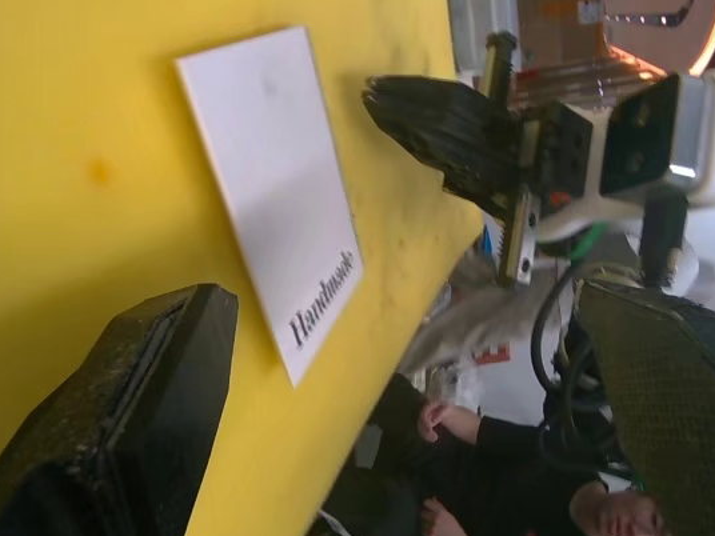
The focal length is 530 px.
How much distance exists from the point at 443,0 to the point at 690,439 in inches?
15.28

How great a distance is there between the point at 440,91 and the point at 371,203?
5.5 cm

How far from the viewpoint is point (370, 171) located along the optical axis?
0.748 feet

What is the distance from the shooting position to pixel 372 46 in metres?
0.233

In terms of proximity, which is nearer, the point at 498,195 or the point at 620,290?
the point at 620,290

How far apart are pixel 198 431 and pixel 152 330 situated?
0.017 meters

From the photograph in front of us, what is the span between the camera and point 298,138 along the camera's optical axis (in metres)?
0.154

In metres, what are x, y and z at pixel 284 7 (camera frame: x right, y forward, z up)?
(-0.022, 0.154, 0.078)

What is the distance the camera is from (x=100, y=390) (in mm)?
64

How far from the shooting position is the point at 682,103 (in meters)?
0.178

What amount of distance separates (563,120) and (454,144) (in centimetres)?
5.2

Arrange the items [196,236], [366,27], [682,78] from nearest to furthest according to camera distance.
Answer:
[196,236] → [682,78] → [366,27]

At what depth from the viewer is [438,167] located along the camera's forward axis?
0.216 m

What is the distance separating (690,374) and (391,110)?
5.94 inches

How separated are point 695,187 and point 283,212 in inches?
5.59

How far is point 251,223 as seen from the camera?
128 millimetres

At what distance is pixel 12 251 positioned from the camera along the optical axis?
0.079 m

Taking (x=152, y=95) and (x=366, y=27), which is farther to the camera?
(x=366, y=27)

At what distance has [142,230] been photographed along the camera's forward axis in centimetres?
10.2

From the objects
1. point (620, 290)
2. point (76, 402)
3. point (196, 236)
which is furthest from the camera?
point (196, 236)

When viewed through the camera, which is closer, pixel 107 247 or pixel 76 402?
pixel 76 402

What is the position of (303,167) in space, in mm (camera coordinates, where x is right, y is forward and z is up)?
(-16, 157, 30)

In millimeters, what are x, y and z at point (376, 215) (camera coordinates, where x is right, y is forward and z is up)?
(8, 234, 23)
